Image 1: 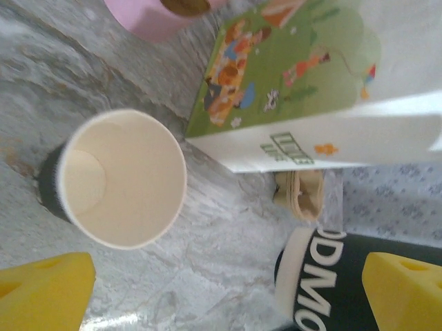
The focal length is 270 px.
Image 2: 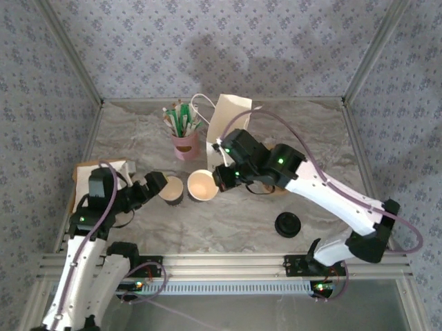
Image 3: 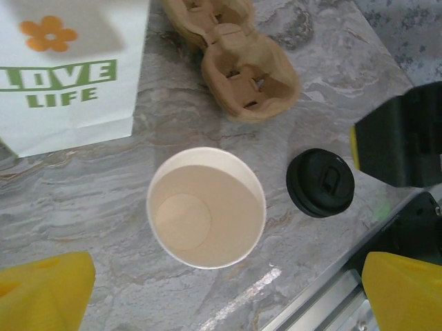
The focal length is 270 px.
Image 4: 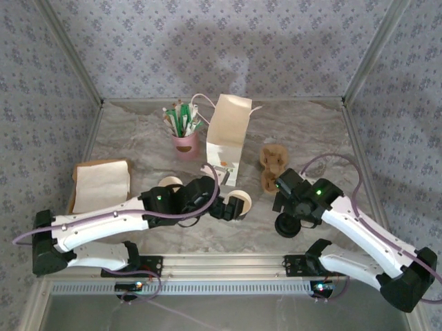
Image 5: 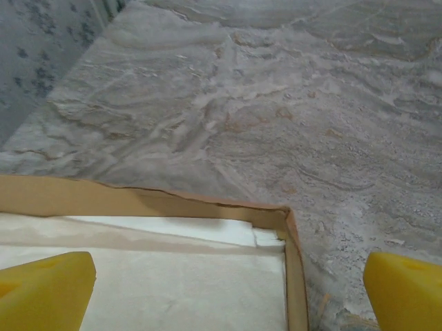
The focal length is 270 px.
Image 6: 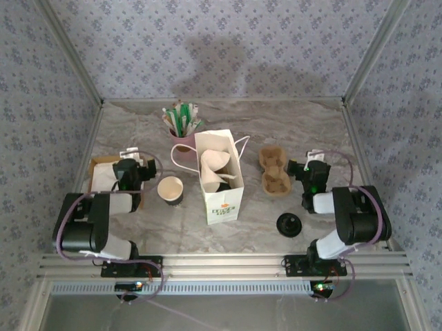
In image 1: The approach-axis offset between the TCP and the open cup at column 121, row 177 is 152 millimeters.
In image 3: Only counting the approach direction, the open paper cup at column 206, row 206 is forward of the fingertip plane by 185 millimeters.
